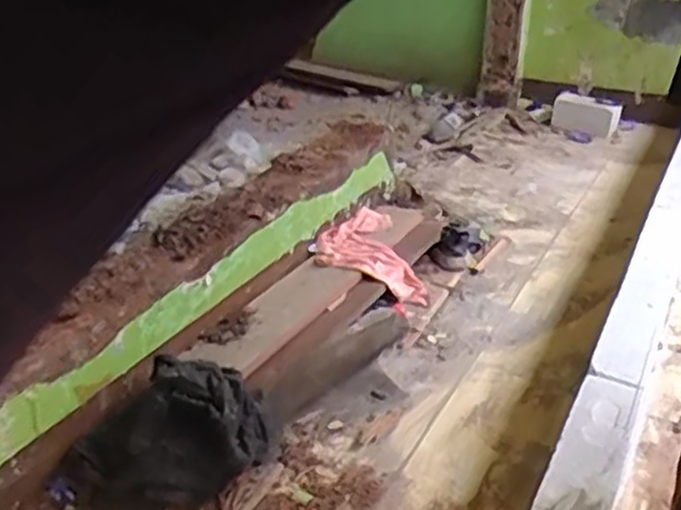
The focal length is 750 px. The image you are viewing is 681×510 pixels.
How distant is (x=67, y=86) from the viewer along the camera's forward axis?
0.178 metres

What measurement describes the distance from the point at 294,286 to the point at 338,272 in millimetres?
118

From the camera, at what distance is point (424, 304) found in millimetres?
1538

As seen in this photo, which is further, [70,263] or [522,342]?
[522,342]

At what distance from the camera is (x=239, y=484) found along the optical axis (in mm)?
1062

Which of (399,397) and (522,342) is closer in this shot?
(399,397)

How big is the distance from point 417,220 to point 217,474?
91.0 cm

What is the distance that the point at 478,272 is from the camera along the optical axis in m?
1.673

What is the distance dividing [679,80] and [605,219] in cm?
142.5

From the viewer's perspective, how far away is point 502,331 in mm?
1465

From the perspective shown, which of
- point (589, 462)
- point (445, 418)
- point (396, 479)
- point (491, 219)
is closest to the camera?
point (589, 462)

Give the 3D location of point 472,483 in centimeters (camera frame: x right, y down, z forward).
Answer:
(19.4, 33.5, 108.9)

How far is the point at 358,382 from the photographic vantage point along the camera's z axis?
1295 millimetres

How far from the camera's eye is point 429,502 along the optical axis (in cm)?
106.0

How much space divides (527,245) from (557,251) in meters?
0.076

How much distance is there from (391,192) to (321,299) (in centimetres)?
60.1

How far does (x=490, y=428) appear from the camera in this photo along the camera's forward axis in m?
1.203

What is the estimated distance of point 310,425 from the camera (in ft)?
3.933

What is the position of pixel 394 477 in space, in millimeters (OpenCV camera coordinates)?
(80, 328, 1101)

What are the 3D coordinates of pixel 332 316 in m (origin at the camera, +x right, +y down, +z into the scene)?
(-0.014, 0.113, 1.382)

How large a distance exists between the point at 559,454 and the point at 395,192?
1176mm

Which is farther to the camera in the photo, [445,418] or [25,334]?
[445,418]

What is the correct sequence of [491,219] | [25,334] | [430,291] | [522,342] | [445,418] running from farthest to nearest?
[491,219] > [430,291] > [522,342] > [445,418] > [25,334]
